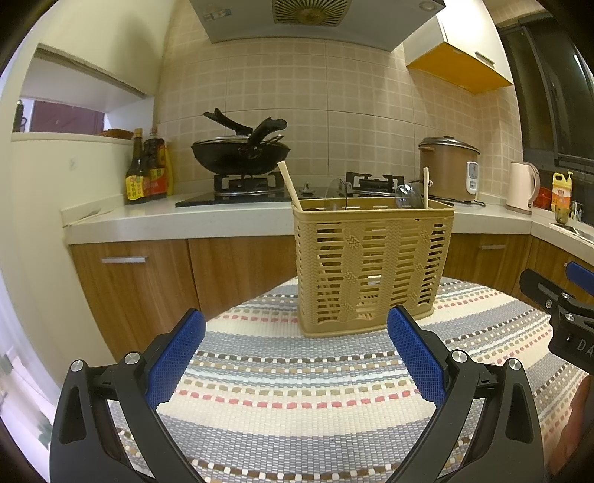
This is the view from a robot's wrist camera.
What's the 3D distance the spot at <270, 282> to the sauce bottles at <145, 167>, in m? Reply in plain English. The segment joining the spot at <270, 282> and the sauce bottles at <145, 167> has a length of 0.637m.
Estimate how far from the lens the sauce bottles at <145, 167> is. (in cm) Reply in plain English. The z-distance from the camera to the sauce bottles at <145, 167> is 65.3cm.
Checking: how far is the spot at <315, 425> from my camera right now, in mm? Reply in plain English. The z-distance from the camera to the spot at <315, 425> is 142mm.
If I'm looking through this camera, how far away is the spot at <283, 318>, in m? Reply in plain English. Looking through the camera, the spot at <283, 318> is about 0.283m away.
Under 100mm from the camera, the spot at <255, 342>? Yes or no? no
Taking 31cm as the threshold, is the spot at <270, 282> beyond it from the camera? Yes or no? yes
